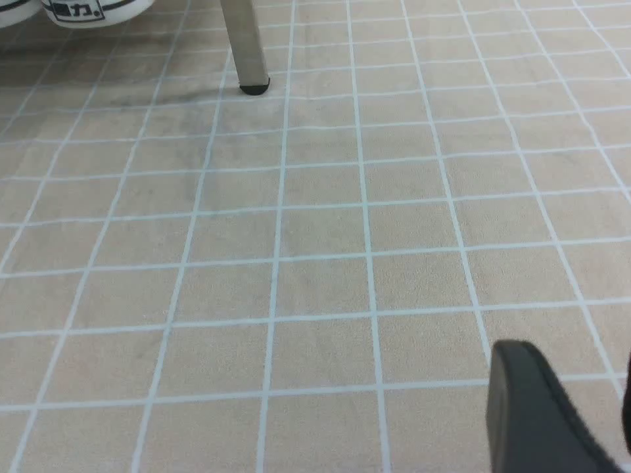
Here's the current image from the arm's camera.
Who's closer to the camera, pixel (190, 332) or pixel (436, 56)?
a: pixel (436, 56)
b: pixel (190, 332)
b

farther from camera: pixel (267, 154) than pixel (216, 68)?
a: Yes
b: No
b

If you measured from the camera, would pixel (457, 347) or pixel (55, 106) be closer?
a: pixel (457, 347)
b: pixel (55, 106)
a

How far back from the lens is pixel (590, 47)?
a: 78 centimetres
b: 13 centimetres
c: 24 centimetres
d: 44 centimetres
d

How far apart are pixel (590, 47) and pixel (216, 68) in real space, point to point?
a: 28 centimetres
b: 19 centimetres
a

